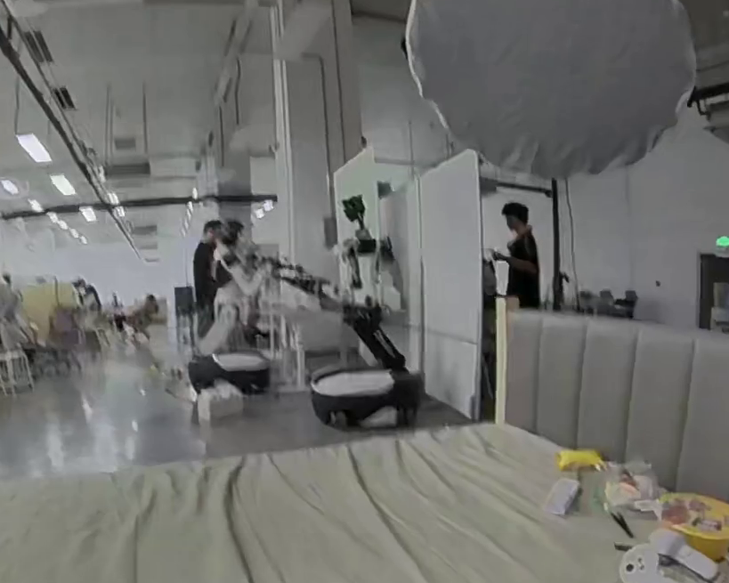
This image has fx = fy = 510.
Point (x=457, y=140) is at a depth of 1.6 m.
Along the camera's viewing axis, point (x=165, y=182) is 7.5 m out.
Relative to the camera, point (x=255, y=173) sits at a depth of 7.7 m.
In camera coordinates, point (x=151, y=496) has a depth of 0.9 m.
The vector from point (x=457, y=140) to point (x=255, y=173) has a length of 6.5 m.
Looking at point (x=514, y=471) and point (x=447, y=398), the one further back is point (x=447, y=398).
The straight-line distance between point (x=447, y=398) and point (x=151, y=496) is 2.9 m.
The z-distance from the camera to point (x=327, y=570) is 0.7 m.
